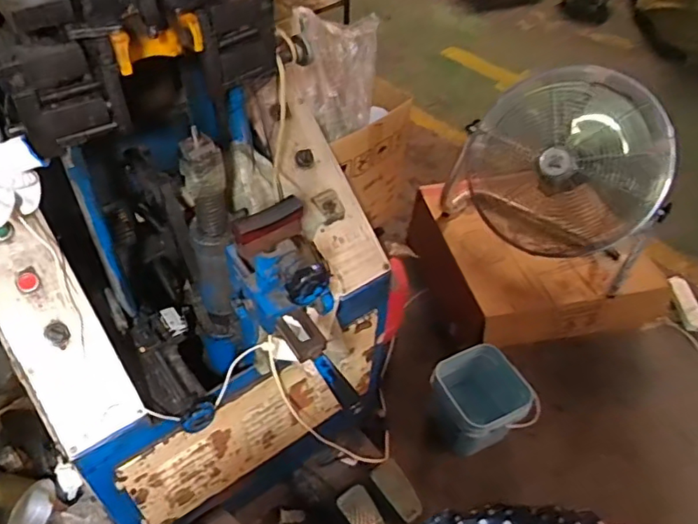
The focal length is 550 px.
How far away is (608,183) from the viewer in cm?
169.7

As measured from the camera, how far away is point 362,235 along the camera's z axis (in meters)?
1.08

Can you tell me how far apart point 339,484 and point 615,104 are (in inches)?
48.57

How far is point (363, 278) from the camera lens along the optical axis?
3.543 feet

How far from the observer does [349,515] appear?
1.29 metres

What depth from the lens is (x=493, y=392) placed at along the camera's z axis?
1499 mm

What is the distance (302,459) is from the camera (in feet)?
4.64

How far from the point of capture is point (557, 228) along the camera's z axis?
6.179ft

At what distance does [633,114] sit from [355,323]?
94.0cm

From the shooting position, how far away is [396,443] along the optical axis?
153.3 cm

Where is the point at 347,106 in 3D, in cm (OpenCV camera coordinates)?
(-0.5, -37.3, 131.8)

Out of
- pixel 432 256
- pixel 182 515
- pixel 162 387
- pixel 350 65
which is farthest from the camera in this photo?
pixel 432 256

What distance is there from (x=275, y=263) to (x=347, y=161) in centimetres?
72.2

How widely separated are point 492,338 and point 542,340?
0.14 metres

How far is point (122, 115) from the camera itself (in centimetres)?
68.7

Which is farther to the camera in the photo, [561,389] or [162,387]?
[561,389]

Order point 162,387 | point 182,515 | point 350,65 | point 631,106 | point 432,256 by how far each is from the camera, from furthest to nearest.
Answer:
point 432,256 → point 631,106 → point 350,65 → point 182,515 → point 162,387

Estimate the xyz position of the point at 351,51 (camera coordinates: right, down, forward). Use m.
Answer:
(0.005, -0.482, 1.263)

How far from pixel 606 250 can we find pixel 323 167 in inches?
42.98

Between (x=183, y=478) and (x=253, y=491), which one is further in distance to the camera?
(x=253, y=491)

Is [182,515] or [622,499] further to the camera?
[622,499]

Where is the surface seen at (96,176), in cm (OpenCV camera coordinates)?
(-48.8, -16.6, 102.8)

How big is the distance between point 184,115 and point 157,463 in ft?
2.08
